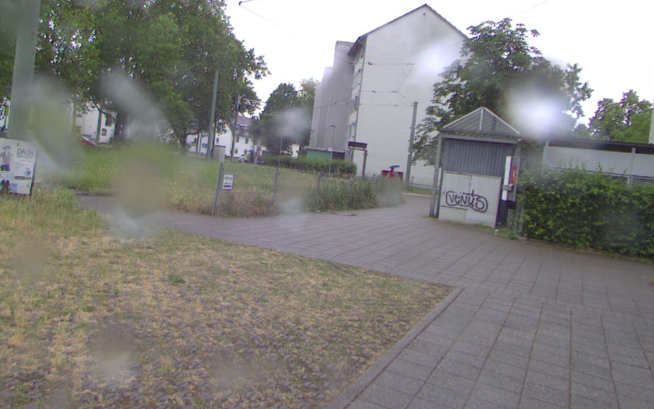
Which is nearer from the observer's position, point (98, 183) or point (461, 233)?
point (461, 233)

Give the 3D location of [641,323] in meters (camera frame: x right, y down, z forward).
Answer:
(3.49, 1.27, 6.80)

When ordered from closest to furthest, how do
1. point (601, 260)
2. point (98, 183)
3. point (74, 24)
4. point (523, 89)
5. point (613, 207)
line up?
point (601, 260)
point (613, 207)
point (98, 183)
point (74, 24)
point (523, 89)

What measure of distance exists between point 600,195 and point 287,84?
67817 mm

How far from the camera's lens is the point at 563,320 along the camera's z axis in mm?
6452

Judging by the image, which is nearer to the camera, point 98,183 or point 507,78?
point 98,183

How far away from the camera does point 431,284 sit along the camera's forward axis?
7521 millimetres

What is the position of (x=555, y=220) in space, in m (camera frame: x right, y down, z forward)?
(5.00, 0.32, 13.02)

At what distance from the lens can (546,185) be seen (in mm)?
13041

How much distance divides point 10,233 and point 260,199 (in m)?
6.81

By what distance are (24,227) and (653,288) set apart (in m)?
9.31

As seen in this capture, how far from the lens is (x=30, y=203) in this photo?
8.49 m

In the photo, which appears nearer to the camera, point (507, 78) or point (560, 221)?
point (560, 221)

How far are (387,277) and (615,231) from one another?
7301mm

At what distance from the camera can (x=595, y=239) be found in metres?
12.8

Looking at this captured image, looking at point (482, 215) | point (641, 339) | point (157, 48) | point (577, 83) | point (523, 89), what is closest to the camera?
point (641, 339)

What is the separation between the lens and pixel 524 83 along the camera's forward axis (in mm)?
40476

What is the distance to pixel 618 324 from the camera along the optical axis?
6594 mm

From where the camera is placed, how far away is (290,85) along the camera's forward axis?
75.7 m

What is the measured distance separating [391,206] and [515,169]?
333 inches

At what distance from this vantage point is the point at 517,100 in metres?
39.5

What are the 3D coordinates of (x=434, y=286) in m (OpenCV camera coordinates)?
(1.34, 1.00, 7.38)

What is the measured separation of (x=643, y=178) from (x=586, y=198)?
1.74 m
